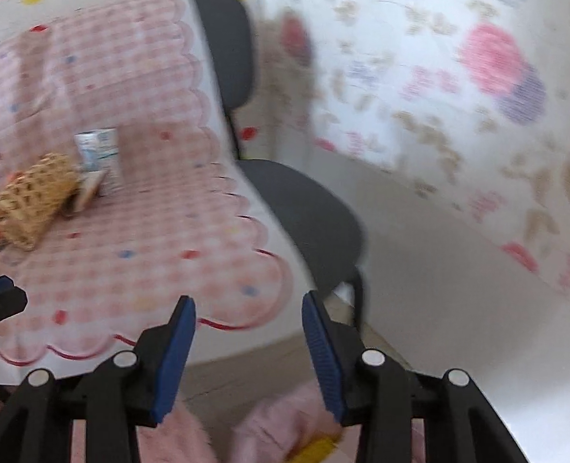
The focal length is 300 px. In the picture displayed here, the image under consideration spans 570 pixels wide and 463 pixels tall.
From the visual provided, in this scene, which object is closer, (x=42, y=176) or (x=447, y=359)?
(x=42, y=176)

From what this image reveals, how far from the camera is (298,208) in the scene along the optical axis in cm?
36.2

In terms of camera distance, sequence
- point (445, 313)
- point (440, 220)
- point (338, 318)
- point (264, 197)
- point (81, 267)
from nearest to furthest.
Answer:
point (81, 267) → point (264, 197) → point (440, 220) → point (445, 313) → point (338, 318)

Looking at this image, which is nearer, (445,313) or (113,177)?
(113,177)

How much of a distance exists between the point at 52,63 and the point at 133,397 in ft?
1.857

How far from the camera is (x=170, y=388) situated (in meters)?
0.071

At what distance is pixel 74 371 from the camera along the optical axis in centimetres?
19.3

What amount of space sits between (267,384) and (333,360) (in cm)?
65.5

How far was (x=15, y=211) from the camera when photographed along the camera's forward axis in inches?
9.57

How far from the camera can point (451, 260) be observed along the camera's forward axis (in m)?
0.495

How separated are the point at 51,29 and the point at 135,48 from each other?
18.6cm

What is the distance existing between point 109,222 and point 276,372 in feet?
1.737

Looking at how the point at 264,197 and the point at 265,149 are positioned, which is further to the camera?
the point at 265,149

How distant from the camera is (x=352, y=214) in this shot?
13.86 inches

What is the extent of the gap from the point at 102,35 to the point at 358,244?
0.536 meters

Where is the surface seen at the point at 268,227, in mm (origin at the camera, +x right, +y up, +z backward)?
(-18, 4, -331)

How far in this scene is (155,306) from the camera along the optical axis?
0.238 meters

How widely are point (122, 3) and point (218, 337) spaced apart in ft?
1.913

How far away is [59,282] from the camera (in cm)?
24.3

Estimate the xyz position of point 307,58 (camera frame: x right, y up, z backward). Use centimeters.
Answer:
(6.4, 41.1, -63.1)

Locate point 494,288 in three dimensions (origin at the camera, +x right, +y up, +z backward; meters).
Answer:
(0.369, -0.097, -0.419)

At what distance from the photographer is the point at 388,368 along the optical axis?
0.236ft

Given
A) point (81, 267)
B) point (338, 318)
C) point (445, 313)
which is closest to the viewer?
point (81, 267)
